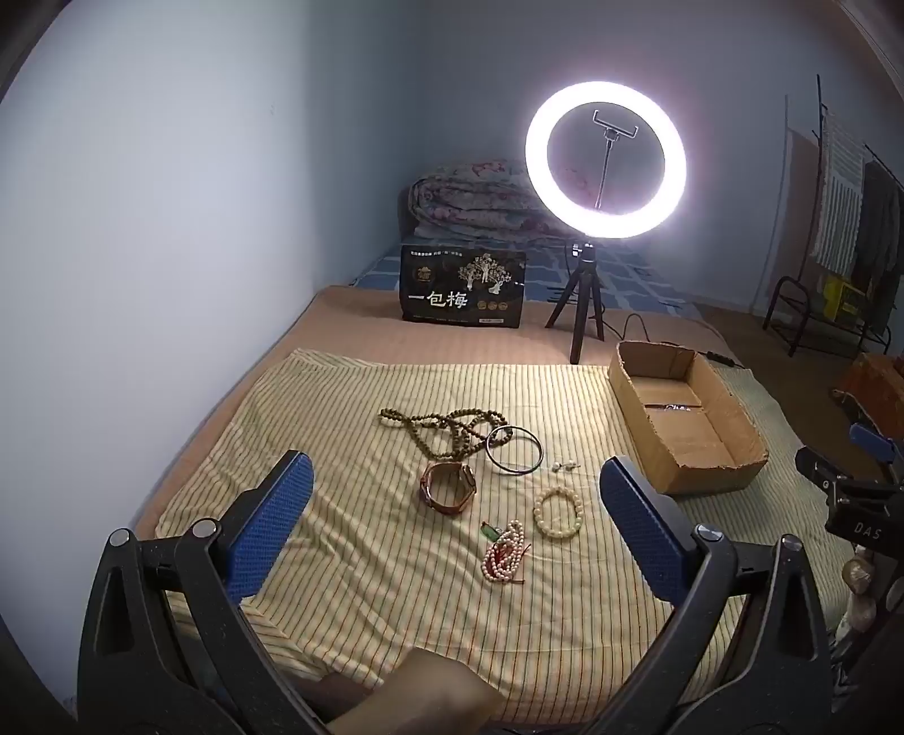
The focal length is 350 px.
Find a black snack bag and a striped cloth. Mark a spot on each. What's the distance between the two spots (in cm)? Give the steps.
Black snack bag: pixel (447, 284), depth ~ 64.1 cm
Striped cloth: pixel (374, 575), depth ~ 26.6 cm
Offset in the image plane ~ 33.8 cm
Depth offset = 64.1 - 26.6 = 37.5 cm
Total distance = sqrt(offset in the image plane**2 + depth offset**2) = sqrt(33.8**2 + 37.5**2) = 50.5 cm
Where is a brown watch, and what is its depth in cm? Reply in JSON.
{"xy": [444, 468], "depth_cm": 36.6}
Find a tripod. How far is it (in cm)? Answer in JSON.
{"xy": [585, 276], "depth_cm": 55.1}
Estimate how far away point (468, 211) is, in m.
1.235
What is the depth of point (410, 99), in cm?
111.0
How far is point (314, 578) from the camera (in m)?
0.253
